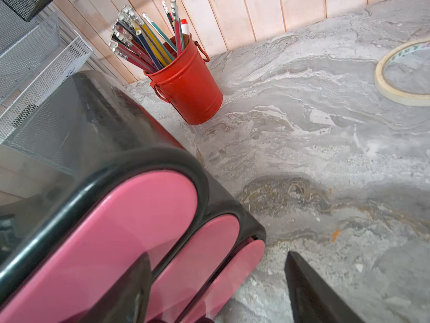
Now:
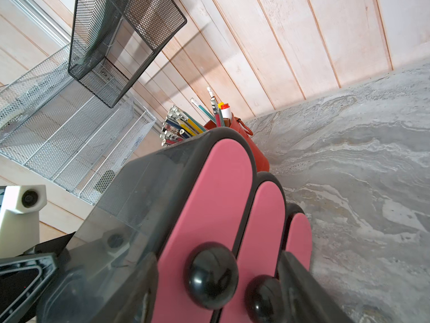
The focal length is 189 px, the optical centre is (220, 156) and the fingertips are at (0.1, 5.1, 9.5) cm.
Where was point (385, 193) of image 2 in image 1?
[312, 105]
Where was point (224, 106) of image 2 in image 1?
[182, 21]
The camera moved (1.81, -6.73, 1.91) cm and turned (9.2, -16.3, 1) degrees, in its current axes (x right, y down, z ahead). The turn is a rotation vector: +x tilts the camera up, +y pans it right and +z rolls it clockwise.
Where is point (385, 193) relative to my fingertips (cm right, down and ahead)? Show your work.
In image 1: (312, 105)
Lens distortion: small, but non-square pixels can throw off triangulation
Depth ≈ 20.5 cm
Right of the camera ≈ 18.0 cm
Down from the camera ≈ 3.7 cm
From the fingertips = (right, down, depth) − fingertips = (18.0, 3.7, 20.5) − (0.1, 5.1, 9.5) = (17.9, -1.4, 11.0) cm
If I closed now, would that point be between the fingertips? no
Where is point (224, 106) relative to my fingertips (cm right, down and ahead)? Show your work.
In image 1: (182, 21)
Lens distortion: small, but non-square pixels can throw off triangulation
Depth ≈ 29.6 cm
Right of the camera ≈ 0.6 cm
Down from the camera ≈ -7.3 cm
From the fingertips = (right, down, depth) − fingertips = (0.6, -7.3, 29.6) − (0.1, 5.1, 9.5) = (0.5, -12.4, 20.1) cm
If I closed now, would that point be between the fingertips? no
